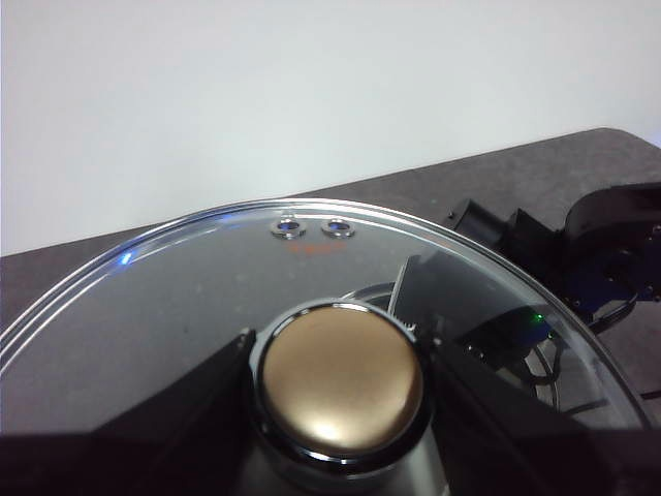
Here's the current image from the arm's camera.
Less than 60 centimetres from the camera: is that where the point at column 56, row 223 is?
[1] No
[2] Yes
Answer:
1
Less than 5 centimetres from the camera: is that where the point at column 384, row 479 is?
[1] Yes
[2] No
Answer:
2
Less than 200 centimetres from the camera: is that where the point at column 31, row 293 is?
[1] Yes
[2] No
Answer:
1
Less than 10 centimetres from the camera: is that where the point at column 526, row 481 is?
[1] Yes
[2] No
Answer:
1
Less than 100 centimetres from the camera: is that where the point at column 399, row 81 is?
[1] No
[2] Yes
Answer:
2
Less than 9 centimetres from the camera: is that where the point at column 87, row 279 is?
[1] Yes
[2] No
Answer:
2
